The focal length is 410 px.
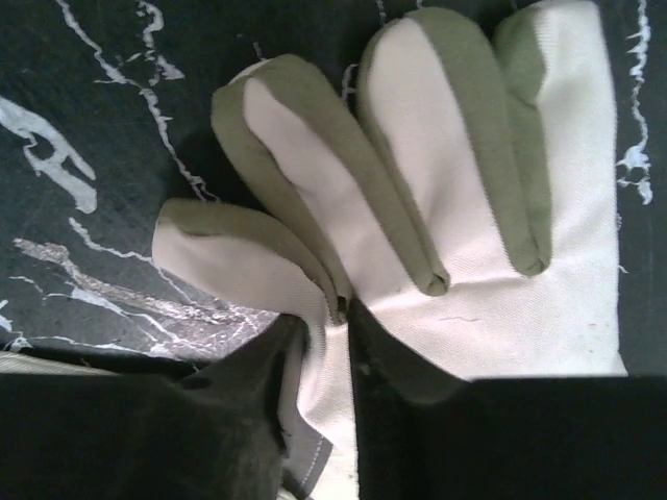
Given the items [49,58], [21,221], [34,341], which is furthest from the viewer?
[34,341]

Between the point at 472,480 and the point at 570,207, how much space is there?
12.1cm

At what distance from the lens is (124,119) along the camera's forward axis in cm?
11.0

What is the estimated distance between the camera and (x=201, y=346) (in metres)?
0.156

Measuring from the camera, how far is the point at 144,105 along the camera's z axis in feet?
0.357

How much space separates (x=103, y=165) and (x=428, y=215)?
0.097 meters

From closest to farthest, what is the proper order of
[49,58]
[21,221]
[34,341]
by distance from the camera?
[49,58]
[21,221]
[34,341]

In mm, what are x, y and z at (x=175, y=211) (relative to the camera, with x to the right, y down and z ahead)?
(-45, -12, 117)

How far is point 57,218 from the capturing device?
0.122 metres

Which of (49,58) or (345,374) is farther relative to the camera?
(345,374)

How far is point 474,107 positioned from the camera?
10.9 centimetres

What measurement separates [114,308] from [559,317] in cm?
16.9

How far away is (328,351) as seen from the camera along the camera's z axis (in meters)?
0.147

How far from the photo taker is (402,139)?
115 mm

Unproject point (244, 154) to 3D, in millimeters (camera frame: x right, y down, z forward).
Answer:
(-25, -28, 114)

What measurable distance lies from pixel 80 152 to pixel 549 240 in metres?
0.147

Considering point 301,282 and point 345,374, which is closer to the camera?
point 301,282

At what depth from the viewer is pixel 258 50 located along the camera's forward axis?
106 mm

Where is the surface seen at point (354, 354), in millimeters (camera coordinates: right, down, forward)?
(6, 29, 120)

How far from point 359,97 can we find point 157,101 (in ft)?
0.178

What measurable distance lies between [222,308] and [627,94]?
0.151m

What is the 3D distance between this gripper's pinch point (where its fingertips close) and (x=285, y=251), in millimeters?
38

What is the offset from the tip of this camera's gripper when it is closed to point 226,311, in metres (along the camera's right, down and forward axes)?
(-0.037, 0.001, 0.000)

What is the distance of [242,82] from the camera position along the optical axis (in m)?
0.104

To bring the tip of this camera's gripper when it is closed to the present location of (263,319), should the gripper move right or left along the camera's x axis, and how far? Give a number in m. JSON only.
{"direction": "left", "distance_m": 0.024}

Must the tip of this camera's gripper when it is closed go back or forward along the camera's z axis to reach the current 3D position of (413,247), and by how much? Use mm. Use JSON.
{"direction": "back", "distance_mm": 19}

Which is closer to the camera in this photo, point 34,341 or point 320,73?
point 320,73
